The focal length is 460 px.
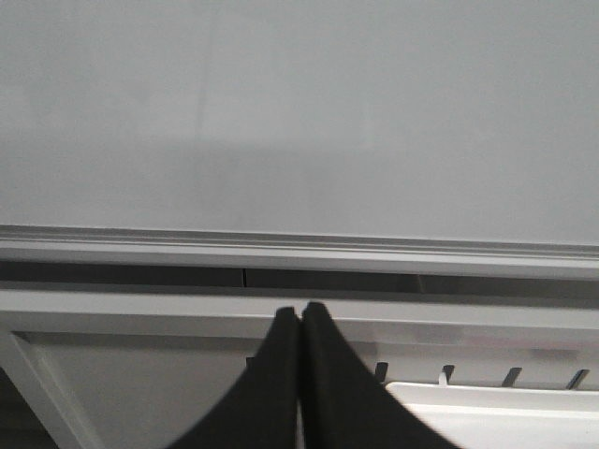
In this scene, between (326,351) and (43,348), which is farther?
(43,348)

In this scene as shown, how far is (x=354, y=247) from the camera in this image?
218 mm

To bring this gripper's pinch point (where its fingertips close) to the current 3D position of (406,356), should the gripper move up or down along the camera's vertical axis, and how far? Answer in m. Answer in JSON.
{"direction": "down", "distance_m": 0.056}

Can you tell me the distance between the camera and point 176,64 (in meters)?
0.174

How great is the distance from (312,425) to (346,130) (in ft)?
0.429

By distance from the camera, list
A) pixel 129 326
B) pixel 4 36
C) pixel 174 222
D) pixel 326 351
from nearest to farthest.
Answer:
pixel 326 351
pixel 4 36
pixel 174 222
pixel 129 326

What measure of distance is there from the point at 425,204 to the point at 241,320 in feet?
0.395

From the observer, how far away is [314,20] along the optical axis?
0.538ft

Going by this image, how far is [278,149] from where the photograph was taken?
0.193 m

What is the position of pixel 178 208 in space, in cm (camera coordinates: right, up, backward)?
(-5.8, 0.3, -21.3)

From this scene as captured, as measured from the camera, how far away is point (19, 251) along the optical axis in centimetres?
22.7

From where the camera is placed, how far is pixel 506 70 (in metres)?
0.175

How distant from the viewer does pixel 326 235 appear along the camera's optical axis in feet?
0.710

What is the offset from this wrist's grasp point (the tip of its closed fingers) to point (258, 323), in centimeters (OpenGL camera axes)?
(-2.6, -2.9, -14.1)

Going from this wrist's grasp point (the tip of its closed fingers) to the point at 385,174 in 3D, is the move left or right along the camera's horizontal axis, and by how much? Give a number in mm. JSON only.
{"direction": "right", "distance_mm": 35}

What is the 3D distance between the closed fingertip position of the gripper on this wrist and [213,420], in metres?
0.051

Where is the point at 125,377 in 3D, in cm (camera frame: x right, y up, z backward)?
(-11.6, -10.7, -30.3)

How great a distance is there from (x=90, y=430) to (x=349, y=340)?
0.222 meters

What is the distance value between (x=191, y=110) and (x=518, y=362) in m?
0.244

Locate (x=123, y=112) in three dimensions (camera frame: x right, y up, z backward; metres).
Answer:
(-0.073, 0.041, -0.186)

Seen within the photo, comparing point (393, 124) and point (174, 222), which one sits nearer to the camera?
point (393, 124)

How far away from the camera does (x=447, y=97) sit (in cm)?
18.1

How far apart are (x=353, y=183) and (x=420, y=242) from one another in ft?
0.148

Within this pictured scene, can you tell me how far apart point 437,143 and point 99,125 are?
14.0cm

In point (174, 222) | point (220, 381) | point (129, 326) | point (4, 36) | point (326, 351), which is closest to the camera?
point (326, 351)

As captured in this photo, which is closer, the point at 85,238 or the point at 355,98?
the point at 355,98

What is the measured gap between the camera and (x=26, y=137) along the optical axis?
0.193 meters
